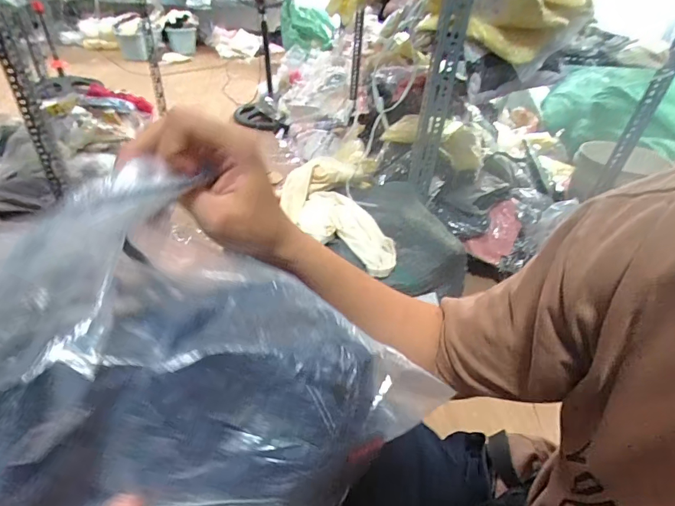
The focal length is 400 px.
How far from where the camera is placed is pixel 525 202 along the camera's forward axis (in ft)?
4.31

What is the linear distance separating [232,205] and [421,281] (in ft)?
2.50

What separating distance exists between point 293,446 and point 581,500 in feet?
0.77

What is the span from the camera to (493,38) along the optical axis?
91.5cm

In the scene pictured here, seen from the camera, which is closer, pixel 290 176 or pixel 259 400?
pixel 259 400

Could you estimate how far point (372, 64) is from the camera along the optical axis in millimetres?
2368

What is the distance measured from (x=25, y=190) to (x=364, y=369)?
1518mm

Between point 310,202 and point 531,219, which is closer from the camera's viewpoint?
point 310,202

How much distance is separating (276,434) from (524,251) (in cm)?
127.7

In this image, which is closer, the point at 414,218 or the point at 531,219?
the point at 414,218

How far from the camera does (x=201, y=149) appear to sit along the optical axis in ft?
0.79

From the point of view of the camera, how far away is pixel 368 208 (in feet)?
3.44

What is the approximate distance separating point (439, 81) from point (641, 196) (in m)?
0.87

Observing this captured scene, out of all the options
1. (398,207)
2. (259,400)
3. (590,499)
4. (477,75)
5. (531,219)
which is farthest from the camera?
(531,219)

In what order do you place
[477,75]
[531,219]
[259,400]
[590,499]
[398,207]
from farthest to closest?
[531,219] → [398,207] → [477,75] → [590,499] → [259,400]

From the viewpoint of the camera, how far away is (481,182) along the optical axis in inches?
52.04

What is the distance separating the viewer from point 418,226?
100.8cm

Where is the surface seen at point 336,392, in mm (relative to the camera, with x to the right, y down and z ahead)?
(0, 79, 224)

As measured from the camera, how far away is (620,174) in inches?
51.02

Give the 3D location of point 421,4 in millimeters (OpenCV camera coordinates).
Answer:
(217, -644, 1026)

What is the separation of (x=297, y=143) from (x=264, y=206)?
6.400 ft

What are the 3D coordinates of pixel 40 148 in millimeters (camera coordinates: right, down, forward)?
(-870, -306, 1158)

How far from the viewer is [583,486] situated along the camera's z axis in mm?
301
